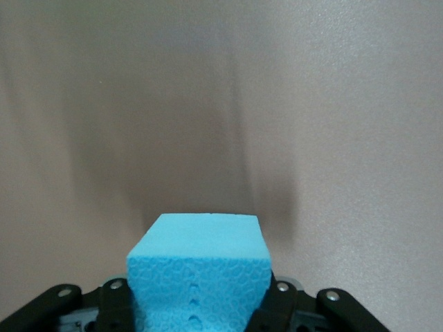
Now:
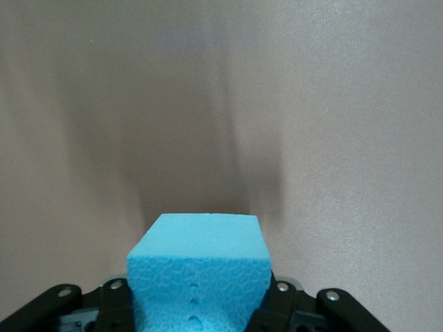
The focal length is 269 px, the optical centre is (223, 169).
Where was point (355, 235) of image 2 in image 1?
[377, 288]
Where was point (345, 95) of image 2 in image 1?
[363, 139]
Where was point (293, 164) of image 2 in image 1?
[308, 211]
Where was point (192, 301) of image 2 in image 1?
moved
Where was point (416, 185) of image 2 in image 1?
out of view
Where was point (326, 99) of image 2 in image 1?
[342, 144]
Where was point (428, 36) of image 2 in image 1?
out of view
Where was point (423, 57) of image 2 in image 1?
out of view
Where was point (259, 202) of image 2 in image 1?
[273, 250]
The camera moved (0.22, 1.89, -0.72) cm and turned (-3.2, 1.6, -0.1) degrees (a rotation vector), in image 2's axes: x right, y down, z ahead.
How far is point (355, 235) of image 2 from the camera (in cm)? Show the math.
In image 1: (377, 288)
Lens distortion: small
Corrected for the turn = (377, 288) rotated by (3.2, -1.6, 0.1) degrees = (364, 269)
Shift in y = 269 − 235 = 34 px
Pixels from centre = 269 − 169 = 100 px
Depth = (focal length × move down − pixels from centre × move ahead) / shift = (269 × 1.89 − 100 × (-0.72)) / 34 = (508.41 − (-72)) / 34 = 580.41 / 34 = 17.1 cm
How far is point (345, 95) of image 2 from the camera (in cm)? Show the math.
In image 1: (363, 139)
Lens distortion: small
Corrected for the turn = (363, 139) rotated by (3.2, -1.6, 0.1) degrees = (355, 124)
Shift in y = 124 − 95 = 29 px
Pixels from centre = 124 − 169 = -45 px
Depth = (focal length × move down − pixels from centre × move ahead) / shift = (269 × 1.89 − (-45) × (-0.72)) / 29 = (508.41 − 32.4) / 29 = 476.01 / 29 = 16.4 cm
